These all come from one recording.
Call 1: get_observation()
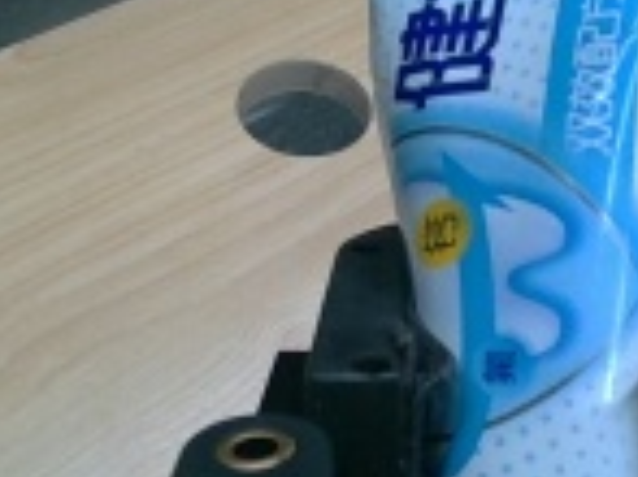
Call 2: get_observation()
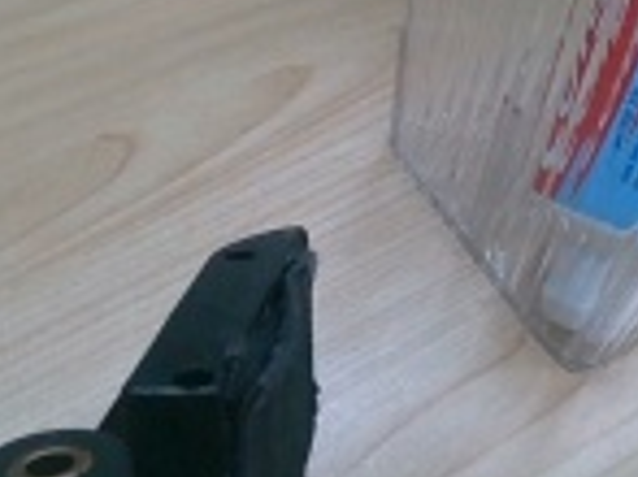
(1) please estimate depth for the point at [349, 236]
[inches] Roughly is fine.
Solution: The point at [349, 236] has a depth from the camera of 9 in.
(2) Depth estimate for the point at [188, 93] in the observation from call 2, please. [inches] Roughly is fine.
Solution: Seen from the camera, the point at [188, 93] in the observation from call 2 lies at a depth of 10 in.
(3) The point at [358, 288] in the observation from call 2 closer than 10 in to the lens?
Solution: yes
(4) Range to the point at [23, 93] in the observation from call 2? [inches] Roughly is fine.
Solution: The point at [23, 93] in the observation from call 2 is at a depth of 9 in.
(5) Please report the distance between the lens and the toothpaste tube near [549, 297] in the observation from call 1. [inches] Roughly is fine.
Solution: The distance between the camera and the toothpaste tube near [549, 297] in the observation from call 1 comes out to 3 in.
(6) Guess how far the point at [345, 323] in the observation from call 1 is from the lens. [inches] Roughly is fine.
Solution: From the look of it, the point at [345, 323] in the observation from call 1 is 3 in from the camera.
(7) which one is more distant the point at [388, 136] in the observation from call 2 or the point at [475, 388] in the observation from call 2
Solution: Of the point at [388, 136] in the observation from call 2 and the point at [475, 388] in the observation from call 2, the camera is farther from the point at [388, 136] in the observation from call 2.
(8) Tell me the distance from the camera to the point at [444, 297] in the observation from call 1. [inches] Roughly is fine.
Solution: The estimated depth of the point at [444, 297] in the observation from call 1 from the camera is 3 in.
